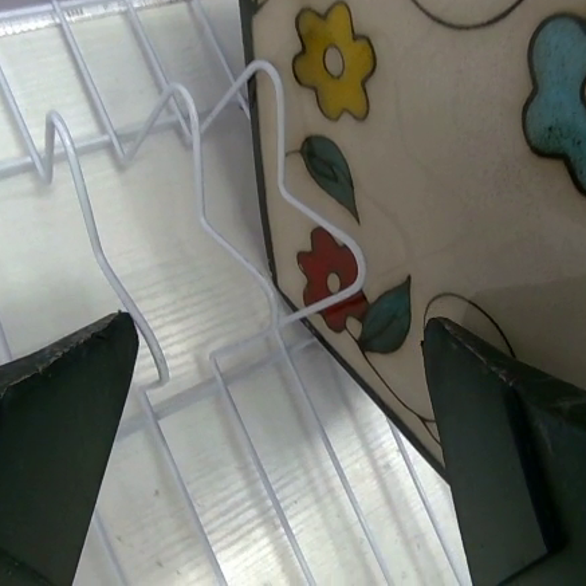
Input: Depth estimate for the dish rack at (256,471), please.
Output: 22.3 centimeters.
Input: How far left or right should I steer the arm to line up with the dish rack?
Output: Left by 1.1 centimeters.
